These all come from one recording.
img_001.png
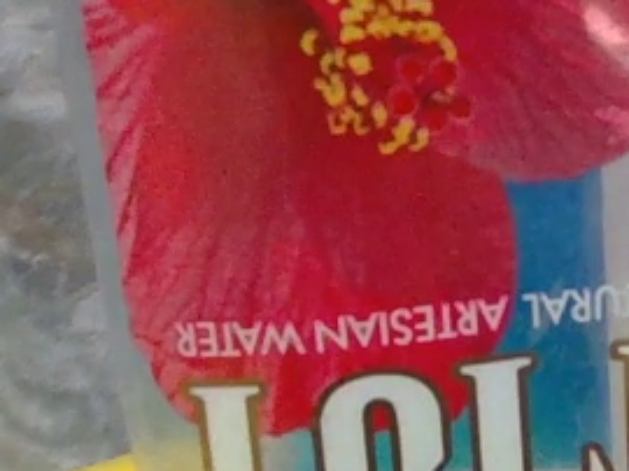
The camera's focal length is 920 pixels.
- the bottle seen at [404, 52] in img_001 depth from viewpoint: 2.1 in
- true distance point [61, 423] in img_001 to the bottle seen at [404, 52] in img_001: 13.3 in
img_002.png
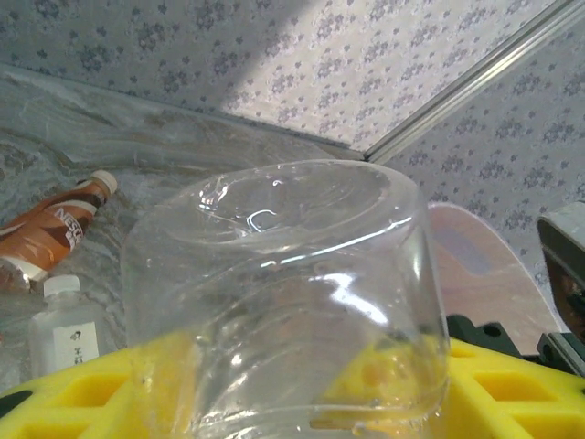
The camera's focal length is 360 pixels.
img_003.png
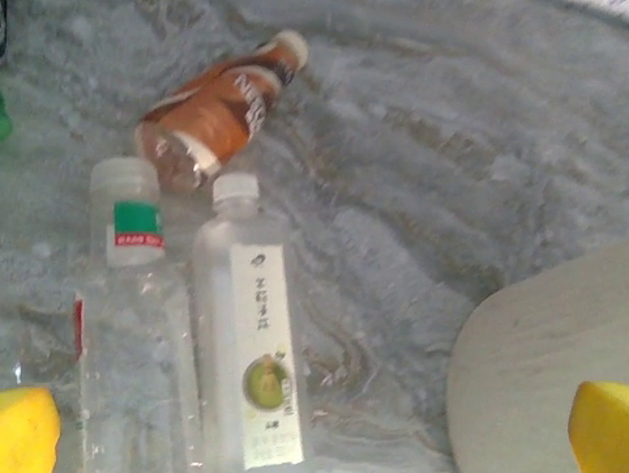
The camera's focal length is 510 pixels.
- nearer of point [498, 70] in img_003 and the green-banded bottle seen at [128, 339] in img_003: The green-banded bottle seen at [128, 339] in img_003
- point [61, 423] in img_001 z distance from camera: 14.5 in
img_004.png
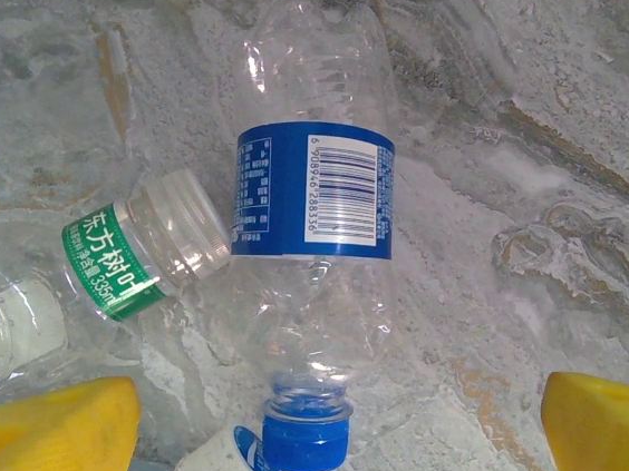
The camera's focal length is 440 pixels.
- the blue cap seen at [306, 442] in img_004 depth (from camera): 5.6 in
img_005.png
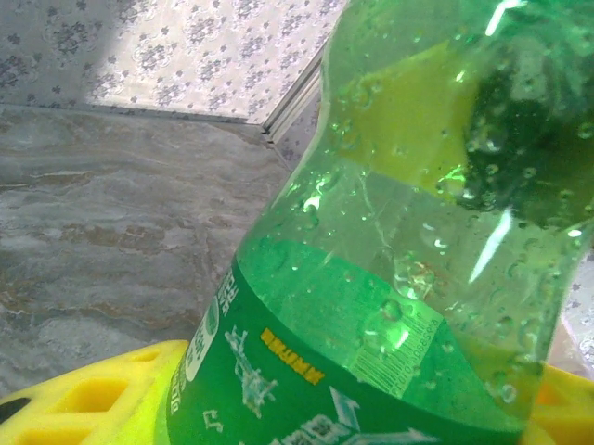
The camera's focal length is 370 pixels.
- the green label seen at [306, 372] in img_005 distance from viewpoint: 2.1 in
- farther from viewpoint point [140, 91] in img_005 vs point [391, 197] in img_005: Point [140, 91] in img_005
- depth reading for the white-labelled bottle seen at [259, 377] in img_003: 11.3 in
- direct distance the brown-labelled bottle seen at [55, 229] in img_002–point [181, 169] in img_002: 8.8 in
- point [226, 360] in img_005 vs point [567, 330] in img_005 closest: Point [226, 360] in img_005
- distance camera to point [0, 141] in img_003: 12.7 in
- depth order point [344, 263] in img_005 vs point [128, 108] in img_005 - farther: Point [128, 108] in img_005
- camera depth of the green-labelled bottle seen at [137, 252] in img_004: 5.8 in
